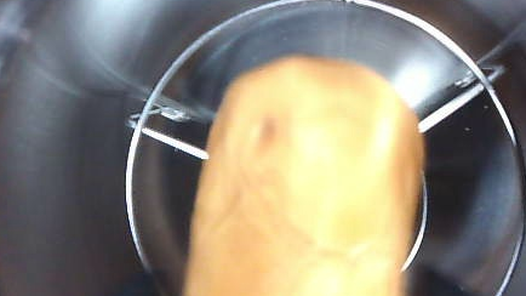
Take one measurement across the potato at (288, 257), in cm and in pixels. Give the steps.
Physical size ≈ 4.0 cm
Endpoints: (190, 245), (403, 271)
Size in the image = √((403 − 190)² + (271 − 245)²) = 215 px
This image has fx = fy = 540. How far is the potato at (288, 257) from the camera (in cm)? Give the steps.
Depth = focal length × physical size / size in the image = 540 × 4.0 / 215 = 10.0 cm
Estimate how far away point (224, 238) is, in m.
0.100
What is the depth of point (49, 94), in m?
0.130
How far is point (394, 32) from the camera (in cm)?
16.0
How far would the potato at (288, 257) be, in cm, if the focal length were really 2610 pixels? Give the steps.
Depth = focal length × physical size / size in the image = 2610 × 4.0 / 215 = 48.6 cm
